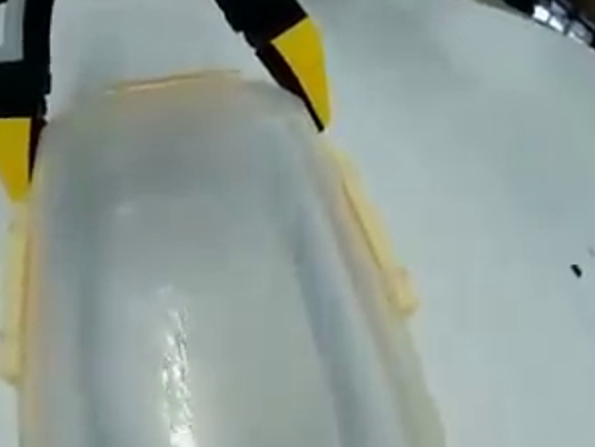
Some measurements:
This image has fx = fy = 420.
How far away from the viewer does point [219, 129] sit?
18.0 cm or so.
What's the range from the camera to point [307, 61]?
About 16.5 cm.
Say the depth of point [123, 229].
Approximately 16.7 cm.
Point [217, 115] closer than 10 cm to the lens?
Nope.
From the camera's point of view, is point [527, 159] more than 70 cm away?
Nope.
